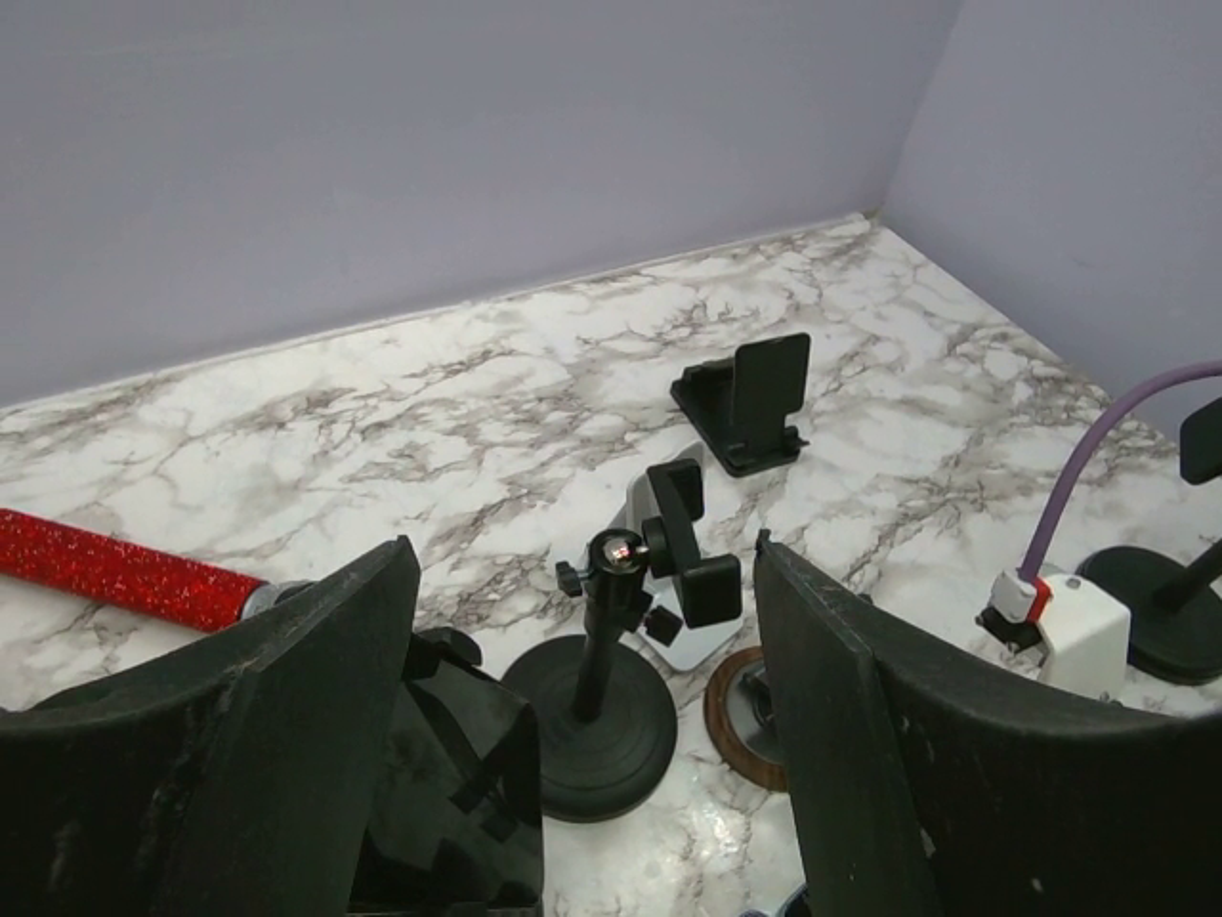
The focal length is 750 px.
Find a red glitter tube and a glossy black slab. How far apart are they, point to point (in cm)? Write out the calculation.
Red glitter tube: at (115, 568), depth ~ 44.9 cm
Glossy black slab: at (428, 774), depth ~ 21.4 cm
Difference across the image ~ 25.1 cm
Depth difference = 44.9 - 21.4 = 23.5 cm
Total distance = sqrt(difference across the image**2 + depth difference**2) = sqrt(25.1**2 + 23.5**2) = 34.4 cm
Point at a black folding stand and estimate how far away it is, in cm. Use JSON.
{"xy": [749, 404], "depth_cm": 57.8}
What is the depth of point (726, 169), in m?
0.783
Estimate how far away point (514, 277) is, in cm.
73.9
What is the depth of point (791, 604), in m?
0.123
